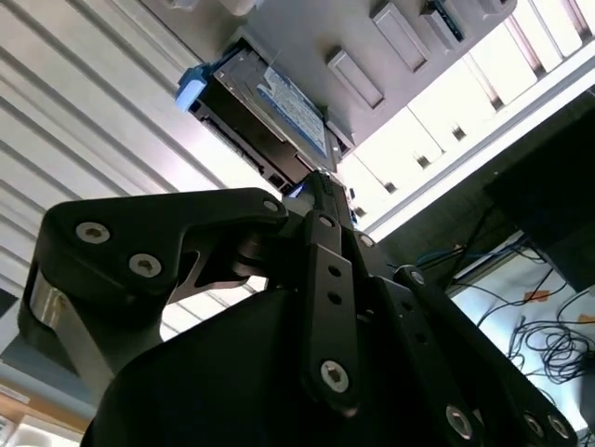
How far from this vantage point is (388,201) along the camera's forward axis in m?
0.375

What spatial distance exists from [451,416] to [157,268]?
6.3cm

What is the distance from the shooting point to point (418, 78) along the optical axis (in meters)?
0.305

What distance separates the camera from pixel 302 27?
0.288 m

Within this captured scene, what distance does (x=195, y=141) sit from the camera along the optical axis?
34.5 centimetres

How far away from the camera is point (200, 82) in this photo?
16.2 centimetres

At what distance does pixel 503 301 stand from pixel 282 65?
136.8cm

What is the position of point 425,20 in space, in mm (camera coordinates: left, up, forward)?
(-100, 156, 283)

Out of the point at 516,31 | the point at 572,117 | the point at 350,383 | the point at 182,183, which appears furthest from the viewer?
the point at 572,117

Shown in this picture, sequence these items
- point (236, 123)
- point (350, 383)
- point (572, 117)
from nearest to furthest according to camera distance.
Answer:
point (350, 383), point (236, 123), point (572, 117)

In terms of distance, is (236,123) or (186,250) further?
(236,123)

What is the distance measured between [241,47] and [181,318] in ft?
1.092

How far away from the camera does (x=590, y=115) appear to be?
1079 millimetres

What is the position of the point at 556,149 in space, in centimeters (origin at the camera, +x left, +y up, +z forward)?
(-78.8, 21.8, 110.3)

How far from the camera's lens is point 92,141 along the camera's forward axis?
0.346 m

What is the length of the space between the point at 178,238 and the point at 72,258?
0.022 meters

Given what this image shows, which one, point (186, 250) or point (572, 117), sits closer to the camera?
point (186, 250)

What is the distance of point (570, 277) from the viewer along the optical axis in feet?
3.236

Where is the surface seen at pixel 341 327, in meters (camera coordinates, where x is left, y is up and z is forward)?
(-0.009, -0.022, 0.077)

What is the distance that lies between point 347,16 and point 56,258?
0.931 ft

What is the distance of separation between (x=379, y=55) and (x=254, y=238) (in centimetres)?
24.8

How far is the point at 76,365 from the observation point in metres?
0.074

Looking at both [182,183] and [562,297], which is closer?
[182,183]
